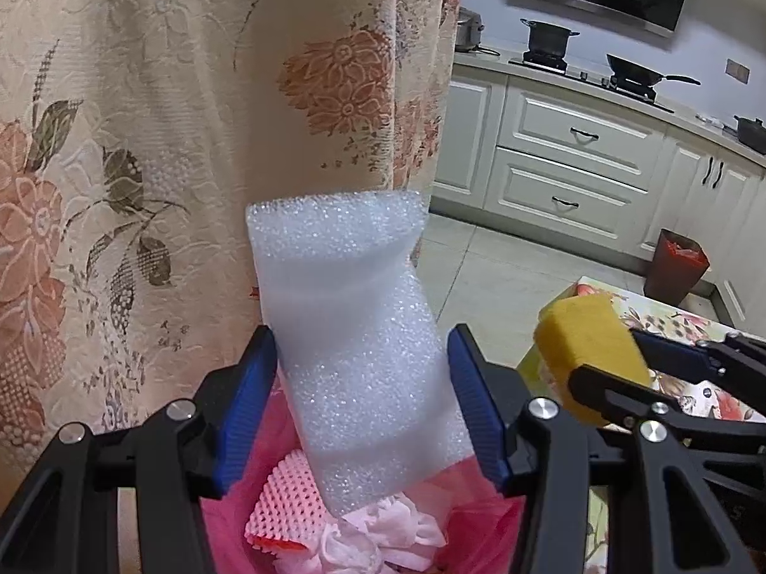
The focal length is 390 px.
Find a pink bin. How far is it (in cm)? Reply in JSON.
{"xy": [486, 558], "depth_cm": 20.3}
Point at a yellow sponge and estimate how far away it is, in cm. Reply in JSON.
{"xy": [578, 331], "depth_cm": 16.1}
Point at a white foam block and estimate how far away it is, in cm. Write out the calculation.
Pixel: (349, 314)
Opposite edges: (280, 363), (437, 334)
Span in pixels = √((437 − 280)² + (363 − 334)²) = 160 px
Actual span ≈ 4.8 cm
Distance from the camera = focal length × actual span / span in pixels = 390 × 4.8 / 160 = 11.7 cm
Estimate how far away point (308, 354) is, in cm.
10.9
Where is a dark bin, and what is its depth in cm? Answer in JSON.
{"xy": [680, 263], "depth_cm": 123.6}
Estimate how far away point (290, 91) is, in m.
0.205
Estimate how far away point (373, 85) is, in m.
0.225
